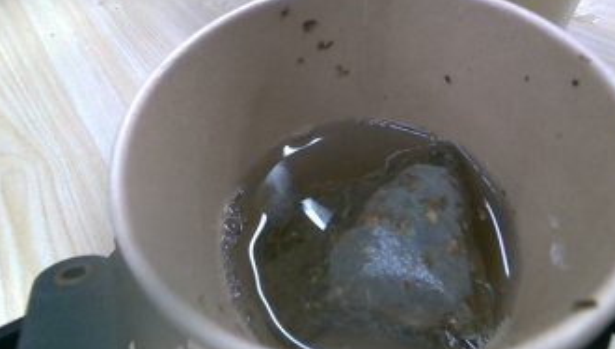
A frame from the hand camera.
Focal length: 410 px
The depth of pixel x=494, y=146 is 93 millimeters.
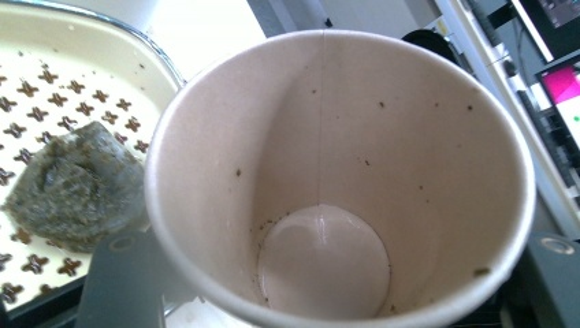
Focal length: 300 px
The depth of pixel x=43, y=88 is 138 millimeters.
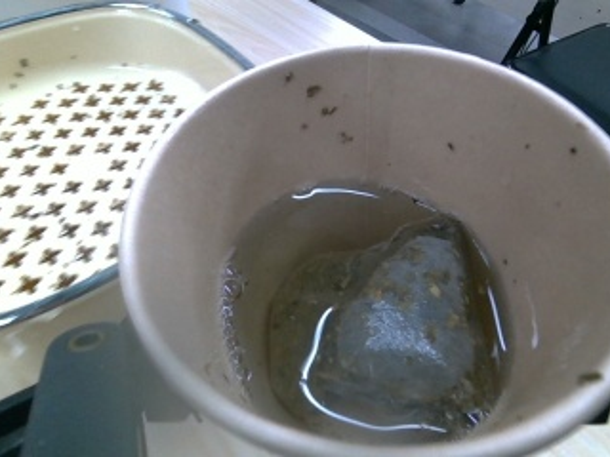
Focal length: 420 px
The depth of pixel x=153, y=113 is 189 millimeters.
